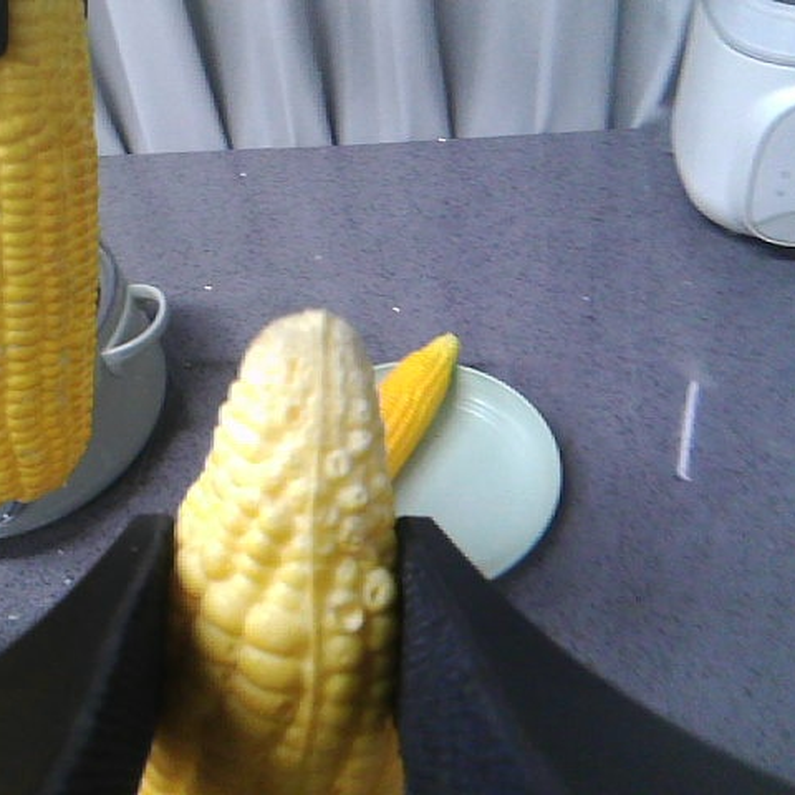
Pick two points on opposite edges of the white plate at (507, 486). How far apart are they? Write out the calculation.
Physical size: about 10.1 cm
Opposite edges: (423, 440), (554, 512)
Apparent size = sqrt((554 - 423)^2 + (512 - 440)^2) = 149 px
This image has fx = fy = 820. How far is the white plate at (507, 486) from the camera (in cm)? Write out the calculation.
Distance = focal length * physical size / apparent size = 820 * 10.1 / 149 = 55.6 cm
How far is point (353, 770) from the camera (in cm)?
11.0
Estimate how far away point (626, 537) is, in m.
0.505
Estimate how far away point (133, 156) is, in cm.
97.1
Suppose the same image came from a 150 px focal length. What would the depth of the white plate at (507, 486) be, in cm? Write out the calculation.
Distance = focal length * physical size / apparent size = 150 * 10.1 / 149 = 10.2 cm
